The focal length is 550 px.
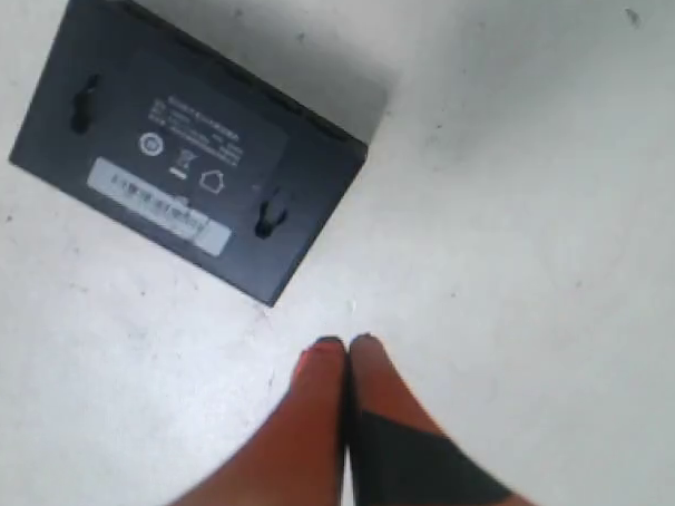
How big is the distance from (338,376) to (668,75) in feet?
0.395

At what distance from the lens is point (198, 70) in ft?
0.436

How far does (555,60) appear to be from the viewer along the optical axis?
0.474 feet

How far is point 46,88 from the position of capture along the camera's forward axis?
0.138m

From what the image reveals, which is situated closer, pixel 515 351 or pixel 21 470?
pixel 515 351

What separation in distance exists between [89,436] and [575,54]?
20.5 cm

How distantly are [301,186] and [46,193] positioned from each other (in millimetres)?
87

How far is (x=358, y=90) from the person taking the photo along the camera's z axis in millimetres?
152

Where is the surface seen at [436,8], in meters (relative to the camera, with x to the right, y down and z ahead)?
(0.026, -0.064, 0.142)

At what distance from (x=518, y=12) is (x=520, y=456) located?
14.2 centimetres

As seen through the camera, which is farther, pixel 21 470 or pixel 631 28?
pixel 21 470

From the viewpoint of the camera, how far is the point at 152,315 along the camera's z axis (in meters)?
0.186

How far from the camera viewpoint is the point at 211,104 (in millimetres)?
136

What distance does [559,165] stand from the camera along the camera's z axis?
155 millimetres

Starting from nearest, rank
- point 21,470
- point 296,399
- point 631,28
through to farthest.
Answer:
point 296,399, point 631,28, point 21,470

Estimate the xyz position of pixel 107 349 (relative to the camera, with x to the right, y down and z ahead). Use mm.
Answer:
(-79, 33, 193)

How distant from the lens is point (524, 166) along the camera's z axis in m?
0.156

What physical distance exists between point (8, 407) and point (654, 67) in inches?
9.37

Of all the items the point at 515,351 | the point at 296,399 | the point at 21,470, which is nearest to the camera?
the point at 296,399

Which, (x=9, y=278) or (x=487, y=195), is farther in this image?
(x=9, y=278)

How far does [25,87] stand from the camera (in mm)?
160

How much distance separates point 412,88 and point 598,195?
6.2cm

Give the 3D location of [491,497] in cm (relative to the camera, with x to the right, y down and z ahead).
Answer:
(1.8, 2.8, 6.5)
